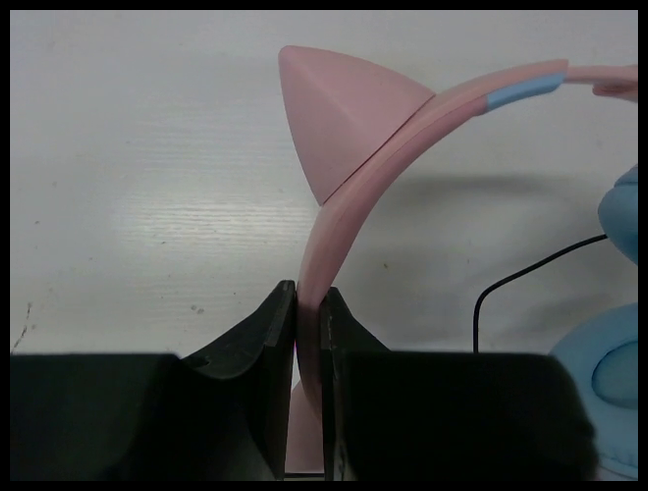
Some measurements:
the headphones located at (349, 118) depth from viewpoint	4.4 inches.
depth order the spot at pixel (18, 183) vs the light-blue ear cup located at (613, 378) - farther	The spot at pixel (18, 183).
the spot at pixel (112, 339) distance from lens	10.4 inches.
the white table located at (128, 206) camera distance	10.4 inches.
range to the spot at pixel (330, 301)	4.7 inches.
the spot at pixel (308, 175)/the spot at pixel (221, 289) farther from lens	The spot at pixel (221, 289).
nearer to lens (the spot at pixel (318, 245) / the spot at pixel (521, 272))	The spot at pixel (318, 245).
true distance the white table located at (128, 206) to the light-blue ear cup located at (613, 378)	11.4 inches.
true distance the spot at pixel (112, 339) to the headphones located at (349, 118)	9.4 inches.
